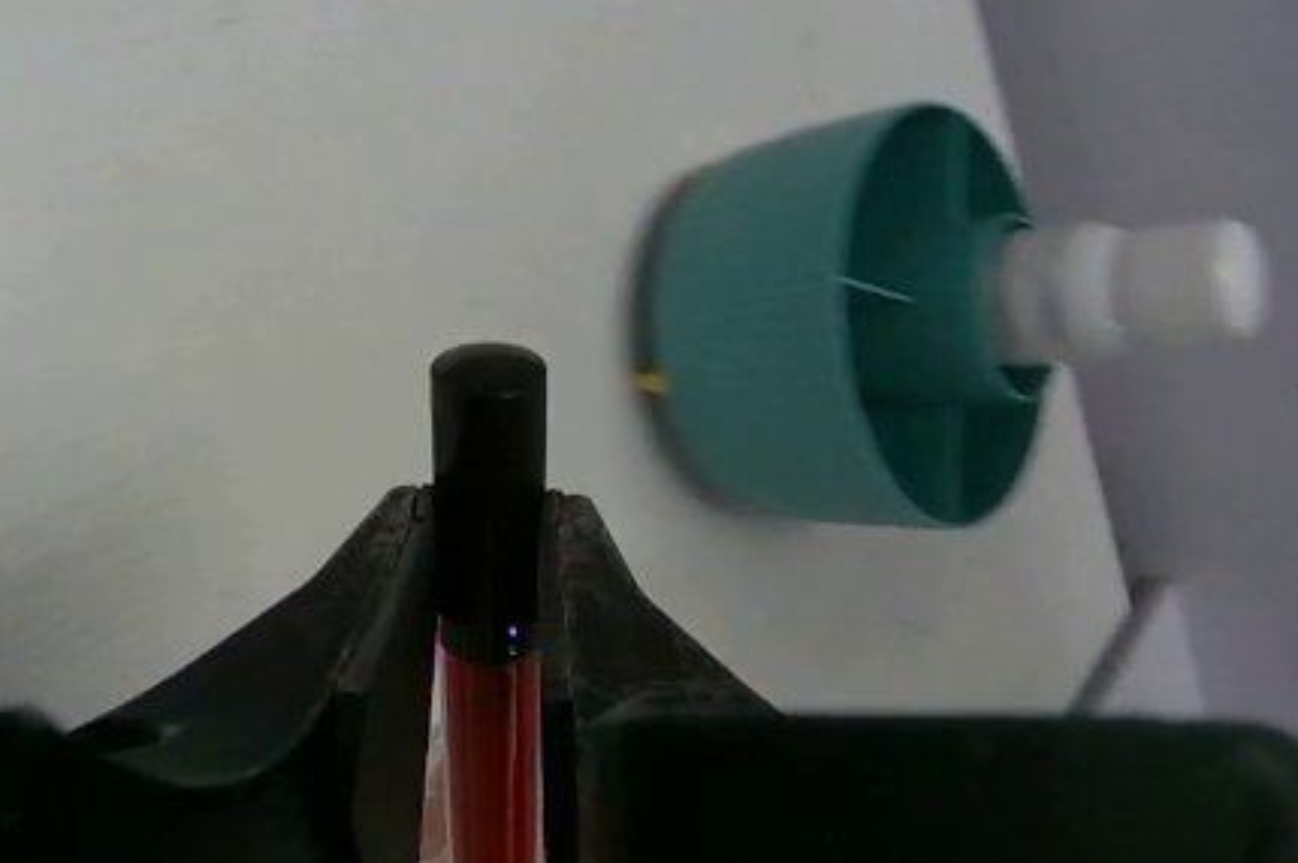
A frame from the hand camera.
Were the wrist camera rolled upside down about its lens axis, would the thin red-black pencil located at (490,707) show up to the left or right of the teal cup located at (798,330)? right
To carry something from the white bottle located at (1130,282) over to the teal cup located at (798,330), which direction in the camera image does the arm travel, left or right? left
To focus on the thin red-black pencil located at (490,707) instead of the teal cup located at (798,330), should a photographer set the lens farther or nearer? nearer
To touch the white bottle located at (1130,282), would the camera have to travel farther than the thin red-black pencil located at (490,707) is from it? yes
